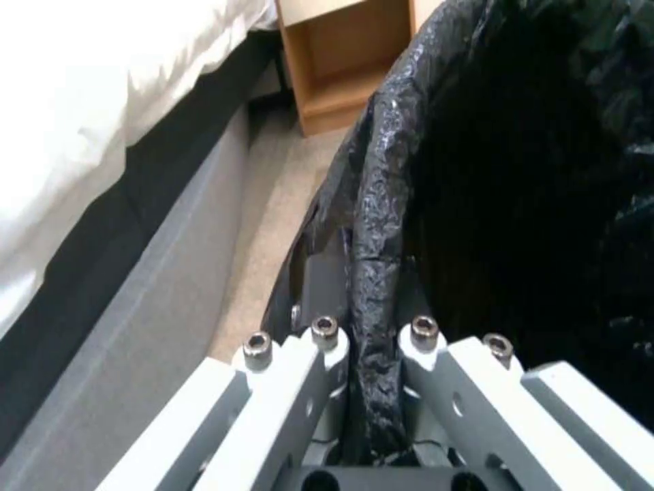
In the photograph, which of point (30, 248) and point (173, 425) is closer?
point (173, 425)

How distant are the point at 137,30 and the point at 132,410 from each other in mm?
395

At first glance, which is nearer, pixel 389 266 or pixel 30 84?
pixel 389 266

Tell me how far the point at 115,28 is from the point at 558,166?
0.498 m

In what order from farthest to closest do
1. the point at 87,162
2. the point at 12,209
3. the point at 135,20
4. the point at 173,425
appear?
the point at 135,20 → the point at 87,162 → the point at 12,209 → the point at 173,425

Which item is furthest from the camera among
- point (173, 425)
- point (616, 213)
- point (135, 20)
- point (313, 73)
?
point (313, 73)

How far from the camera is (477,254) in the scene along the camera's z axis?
0.652 feet

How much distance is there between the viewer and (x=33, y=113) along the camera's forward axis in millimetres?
320

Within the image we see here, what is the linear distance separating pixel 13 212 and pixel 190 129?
1.272 ft

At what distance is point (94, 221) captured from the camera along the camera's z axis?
0.432 meters

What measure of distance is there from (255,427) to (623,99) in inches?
7.23

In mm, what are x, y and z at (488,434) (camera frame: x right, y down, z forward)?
(33, 29, 69)

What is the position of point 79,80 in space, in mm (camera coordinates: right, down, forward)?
(-278, -138, 365)

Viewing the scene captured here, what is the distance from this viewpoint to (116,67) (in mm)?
410

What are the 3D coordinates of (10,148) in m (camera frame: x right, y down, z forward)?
(-0.291, -0.067, 0.300)

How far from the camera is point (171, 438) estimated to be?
0.219ft

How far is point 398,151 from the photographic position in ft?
0.350

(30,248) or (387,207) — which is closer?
(387,207)

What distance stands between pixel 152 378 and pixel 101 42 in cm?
34.1

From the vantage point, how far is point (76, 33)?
368mm

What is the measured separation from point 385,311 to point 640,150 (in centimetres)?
14.9

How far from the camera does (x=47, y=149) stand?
33.1 cm

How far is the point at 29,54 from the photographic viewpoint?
32.1 cm
